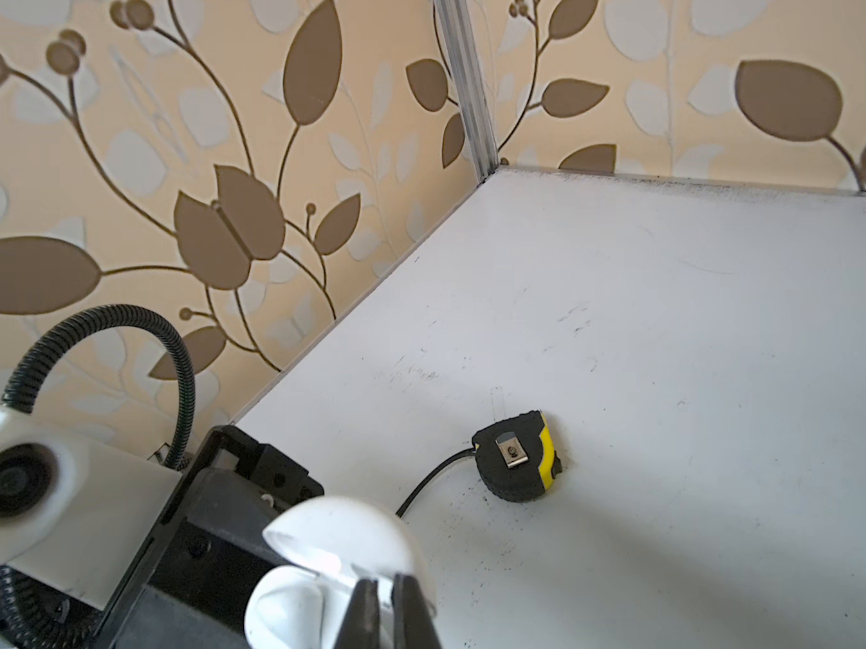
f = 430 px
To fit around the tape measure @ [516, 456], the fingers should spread 6.8 cm.
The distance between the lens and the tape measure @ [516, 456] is 38.1 cm.
